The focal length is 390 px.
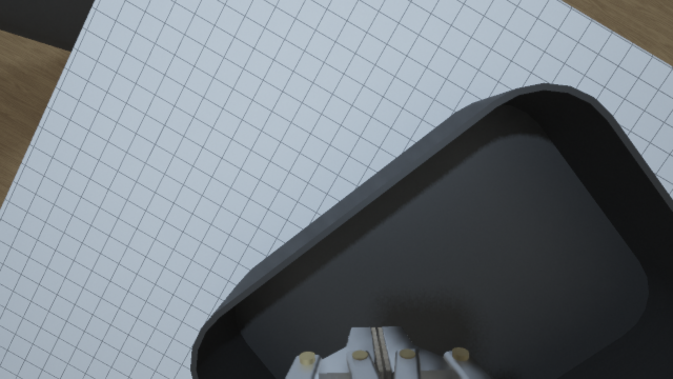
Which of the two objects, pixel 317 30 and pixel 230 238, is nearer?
pixel 317 30

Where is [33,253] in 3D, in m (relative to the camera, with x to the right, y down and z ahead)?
(-0.221, 0.046, 0.287)

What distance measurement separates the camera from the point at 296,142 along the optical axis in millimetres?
267

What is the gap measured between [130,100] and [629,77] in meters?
0.33

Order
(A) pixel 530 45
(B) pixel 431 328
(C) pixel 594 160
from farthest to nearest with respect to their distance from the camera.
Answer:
(B) pixel 431 328 > (A) pixel 530 45 > (C) pixel 594 160

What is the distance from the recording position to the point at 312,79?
0.859 ft

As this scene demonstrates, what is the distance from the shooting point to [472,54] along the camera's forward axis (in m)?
0.26

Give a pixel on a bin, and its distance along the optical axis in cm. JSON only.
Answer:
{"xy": [476, 254], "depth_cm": 26.8}

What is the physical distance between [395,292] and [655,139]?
197 mm

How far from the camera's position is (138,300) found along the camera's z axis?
0.943 ft

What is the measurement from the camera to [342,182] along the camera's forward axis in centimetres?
26.9

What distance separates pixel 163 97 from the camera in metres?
0.27

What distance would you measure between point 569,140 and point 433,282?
12.3 cm

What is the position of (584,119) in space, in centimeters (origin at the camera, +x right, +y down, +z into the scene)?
(12.8, -3.6, 20.4)

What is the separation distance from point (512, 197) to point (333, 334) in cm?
15.5

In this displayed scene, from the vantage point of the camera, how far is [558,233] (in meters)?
0.26

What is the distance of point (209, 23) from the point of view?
10.26 inches

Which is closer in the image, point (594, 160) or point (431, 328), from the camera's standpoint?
point (594, 160)
